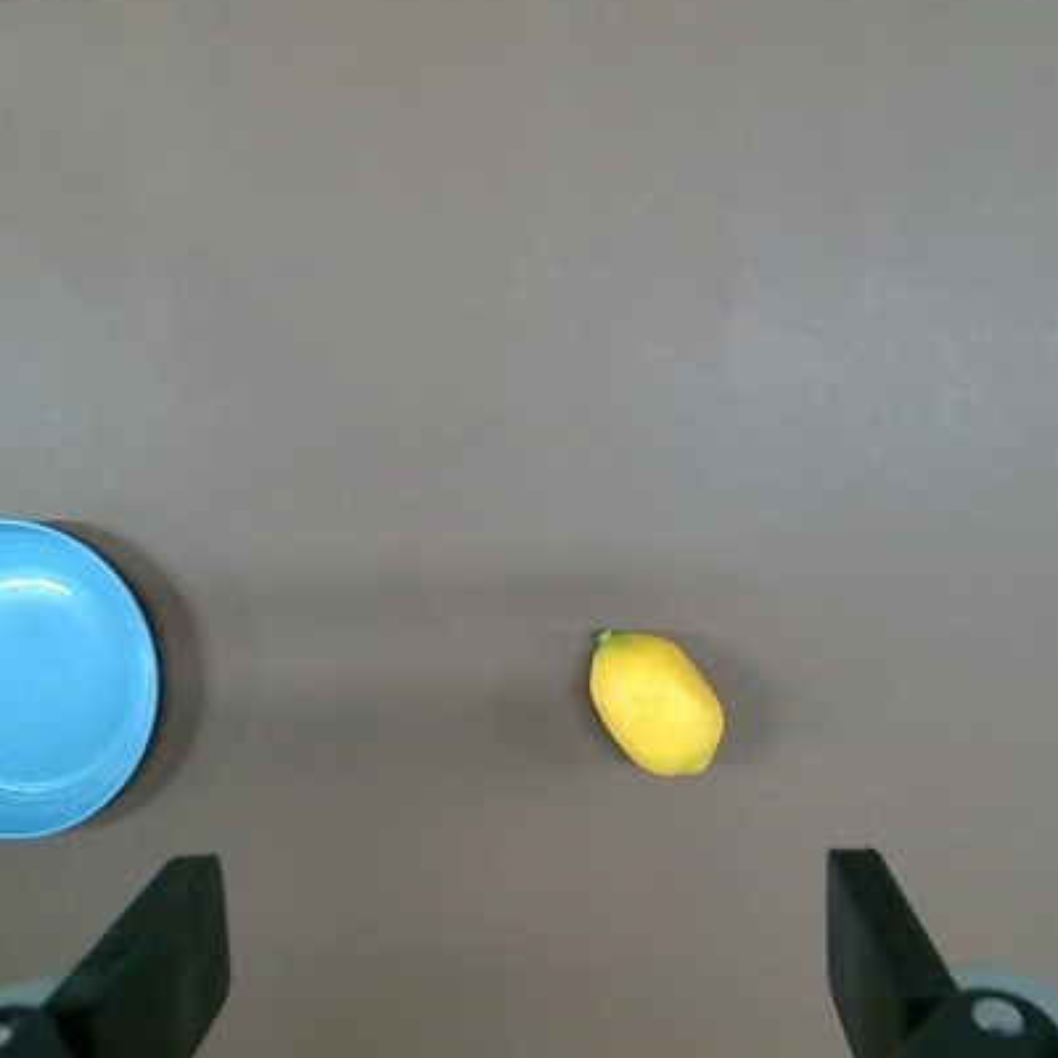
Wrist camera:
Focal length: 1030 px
If the blue plate located at (9,678) and the lemon were each packed in a box cut exactly to size, which box would the lemon go into, the smaller box or the bigger box?
Answer: The smaller box
Which would take fewer copies to span the length of a table: the lemon or the blue plate located at (9,678)?
Answer: The blue plate
